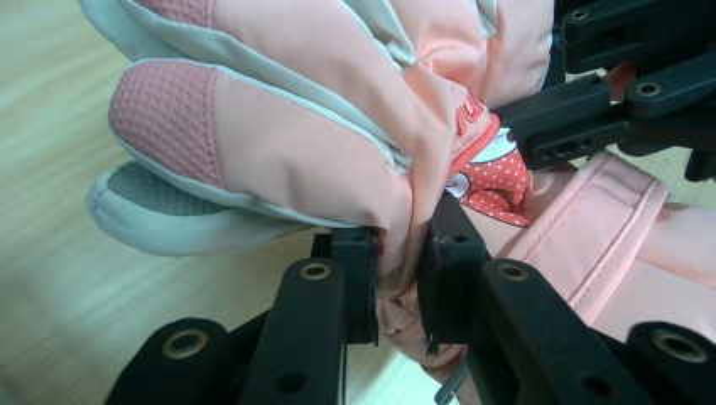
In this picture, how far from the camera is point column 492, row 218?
~9.5 centimeters

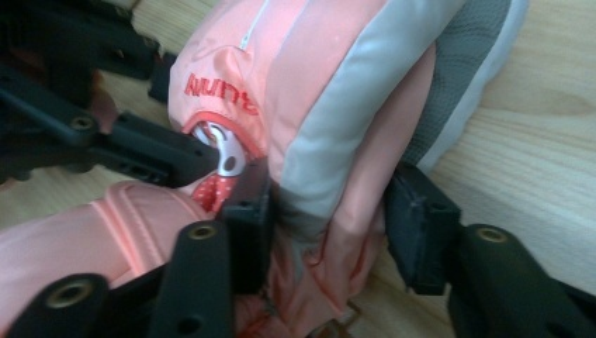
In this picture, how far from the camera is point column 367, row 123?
~7.2 centimeters

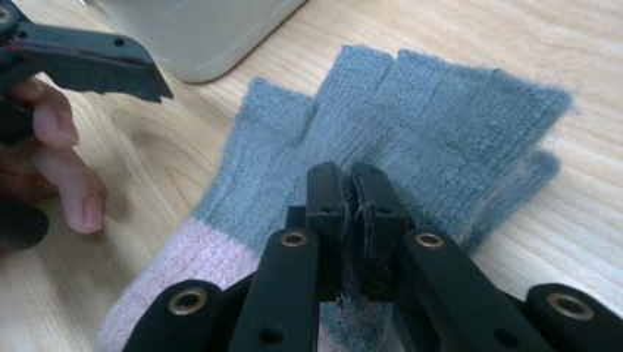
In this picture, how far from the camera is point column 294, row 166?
~10.6 centimeters

